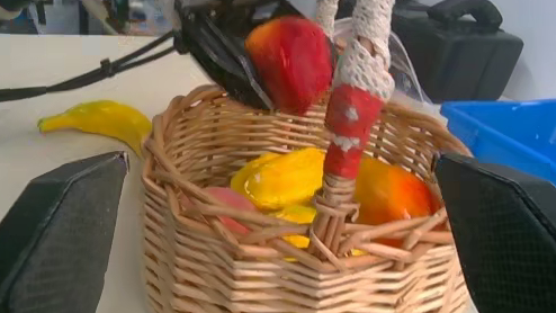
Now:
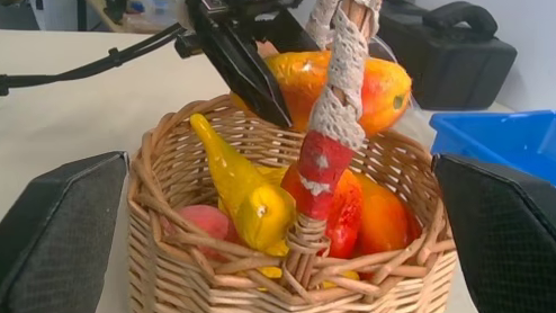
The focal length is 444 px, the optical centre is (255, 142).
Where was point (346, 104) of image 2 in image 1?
[374, 53]
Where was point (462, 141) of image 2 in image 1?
[474, 127]
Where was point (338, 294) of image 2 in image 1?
[368, 261]
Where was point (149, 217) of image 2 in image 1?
[165, 193]
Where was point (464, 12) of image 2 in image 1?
[468, 5]
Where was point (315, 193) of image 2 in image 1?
[345, 148]
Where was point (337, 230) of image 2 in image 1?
hidden
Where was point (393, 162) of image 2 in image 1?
[407, 142]
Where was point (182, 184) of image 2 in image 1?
[192, 172]
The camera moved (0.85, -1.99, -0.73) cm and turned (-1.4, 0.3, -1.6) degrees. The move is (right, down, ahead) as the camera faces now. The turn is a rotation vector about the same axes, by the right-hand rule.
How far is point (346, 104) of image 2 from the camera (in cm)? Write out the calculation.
Same point in image 1: (374, 53)
Lens distortion: small
With the camera's turn undone = (374, 53) rotated by (1.4, -0.3, 1.6) degrees = (375, 45)
Disparity in y = 45 - 104 = -59 px
Pixels from centre = 45 - 142 = -97 px
Depth = (focal length * move down - pixels from centre * move ahead) / disparity = (444 * (-1.99) - (-97) * (-0.73)) / (-59) = (-883.56 - 70.81) / (-59) = -954.37 / (-59) = 16.2 cm
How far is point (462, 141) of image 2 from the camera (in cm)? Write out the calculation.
Same point in image 1: (474, 127)
Lens distortion: small
With the camera's turn undone = (474, 127) rotated by (1.4, -0.3, 1.6) degrees = (472, 122)
Disparity in y = 122 - 141 = -19 px
Pixels from centre = 122 - 142 = -20 px
Depth = (focal length * move down - pixels from centre * move ahead) / disparity = (444 * (-1.99) - (-20) * (-0.73)) / (-19) = (-883.56 - 14.6) / (-19) = -898.16 / (-19) = 47.3 cm
